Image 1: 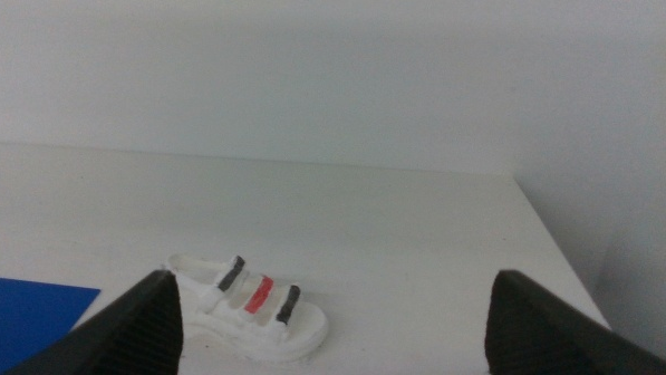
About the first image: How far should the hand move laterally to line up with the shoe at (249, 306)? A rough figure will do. Something like 5cm to the left.
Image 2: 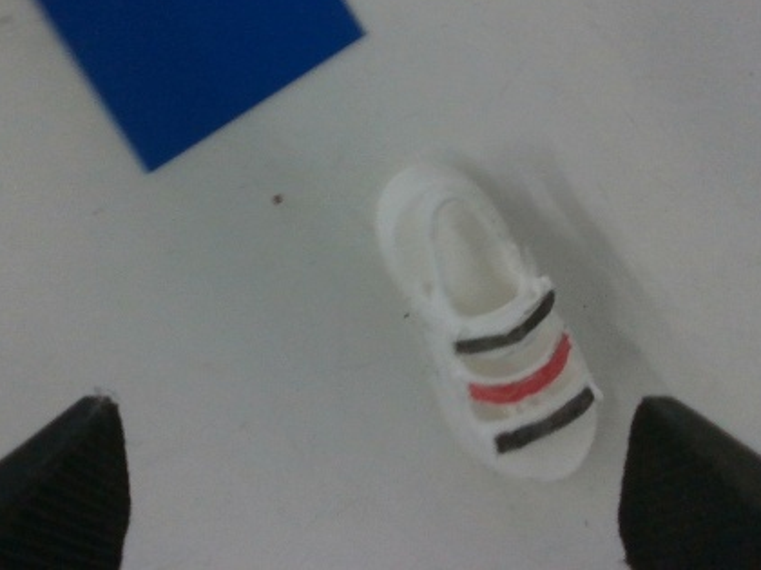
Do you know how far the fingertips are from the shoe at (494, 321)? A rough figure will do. Roughly 17cm.
